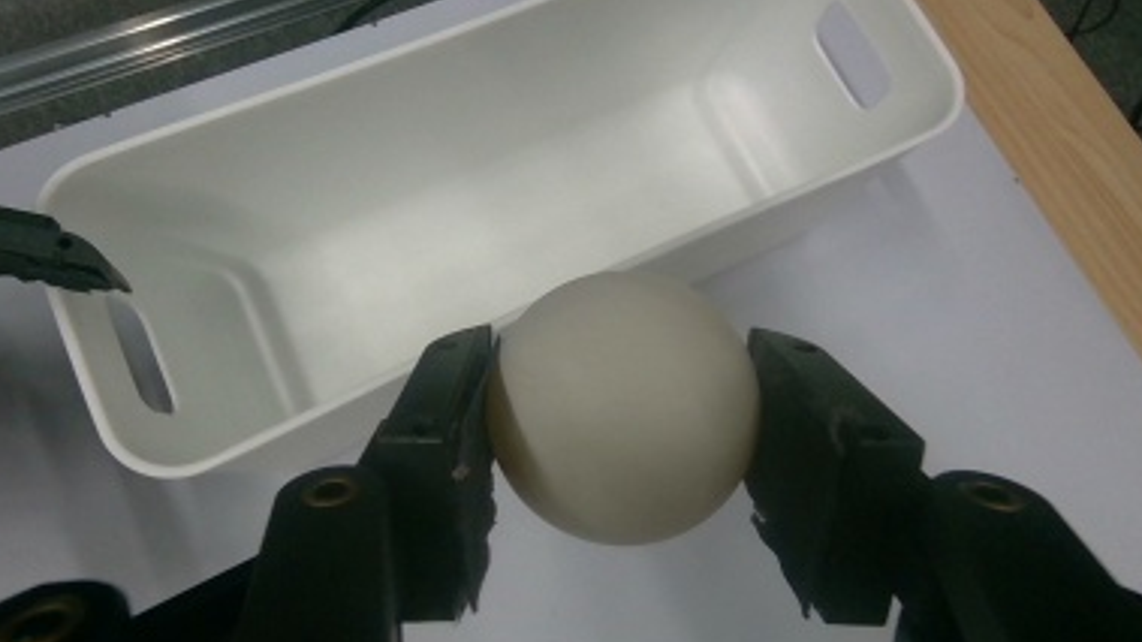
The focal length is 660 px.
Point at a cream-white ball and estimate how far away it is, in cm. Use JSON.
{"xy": [622, 384], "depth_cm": 8.9}
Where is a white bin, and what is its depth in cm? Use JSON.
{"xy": [354, 218], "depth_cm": 28.1}
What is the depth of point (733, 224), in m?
0.199
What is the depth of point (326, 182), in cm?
24.9
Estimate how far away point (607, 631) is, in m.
0.257
